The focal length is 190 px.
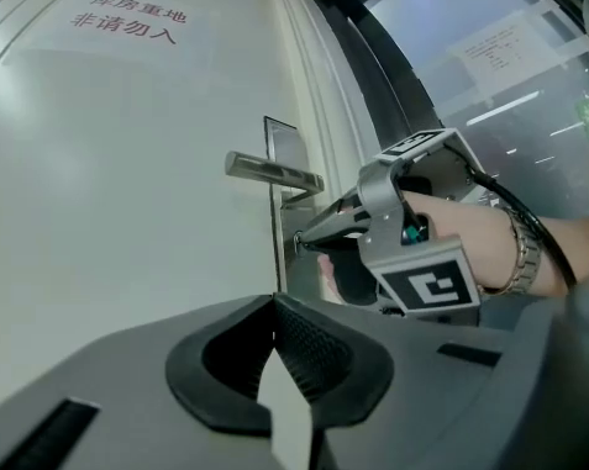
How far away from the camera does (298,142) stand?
0.290 metres

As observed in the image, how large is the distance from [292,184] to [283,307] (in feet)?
0.446

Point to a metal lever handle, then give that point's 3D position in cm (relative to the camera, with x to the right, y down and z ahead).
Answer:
(272,173), at (-2.1, -6.0, 17.2)

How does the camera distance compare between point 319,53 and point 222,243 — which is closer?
point 222,243

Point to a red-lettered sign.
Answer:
(126, 20)

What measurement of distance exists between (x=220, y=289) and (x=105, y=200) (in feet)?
0.488

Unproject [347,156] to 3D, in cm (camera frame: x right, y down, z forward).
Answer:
(10.0, -14.1, 31.8)

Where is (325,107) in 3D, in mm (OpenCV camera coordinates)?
(67, -245, 312)

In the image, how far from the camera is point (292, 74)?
0.317m

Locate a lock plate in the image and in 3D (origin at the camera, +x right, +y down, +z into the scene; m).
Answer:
[284,141], at (-0.013, -0.149, 0.271)

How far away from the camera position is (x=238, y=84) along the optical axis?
229 mm

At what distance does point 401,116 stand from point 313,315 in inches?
26.75

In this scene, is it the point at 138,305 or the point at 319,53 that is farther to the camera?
the point at 319,53

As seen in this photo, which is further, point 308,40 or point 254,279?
point 308,40

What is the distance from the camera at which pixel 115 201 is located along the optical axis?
0.419 ft

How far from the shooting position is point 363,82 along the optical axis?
1.646 feet

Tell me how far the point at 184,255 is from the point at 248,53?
37.8 cm

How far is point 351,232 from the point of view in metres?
0.180

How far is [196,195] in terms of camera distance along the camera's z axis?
183 mm

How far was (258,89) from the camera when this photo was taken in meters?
0.254

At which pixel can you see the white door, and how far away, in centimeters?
(95, 212), 11.5 centimeters
